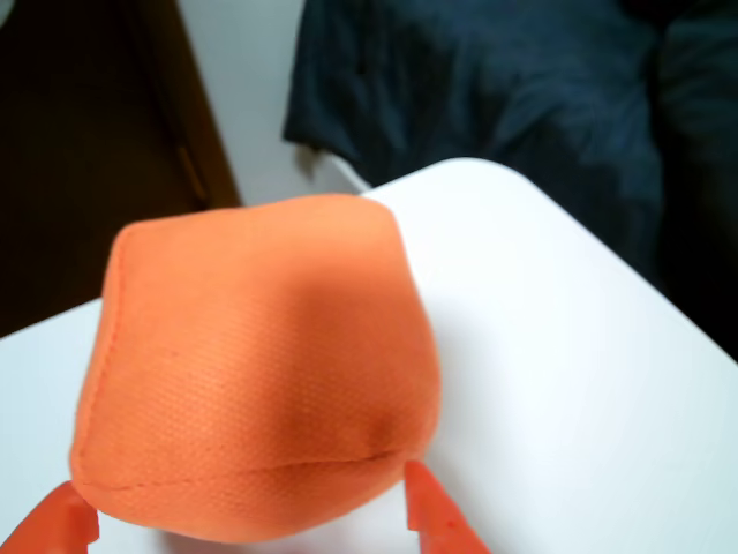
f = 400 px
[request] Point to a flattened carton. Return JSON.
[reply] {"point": null}
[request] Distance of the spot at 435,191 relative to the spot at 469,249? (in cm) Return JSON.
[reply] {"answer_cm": 3.2}
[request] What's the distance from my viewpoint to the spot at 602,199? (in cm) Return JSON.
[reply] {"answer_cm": 31.3}
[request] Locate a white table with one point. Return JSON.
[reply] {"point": [555, 346]}
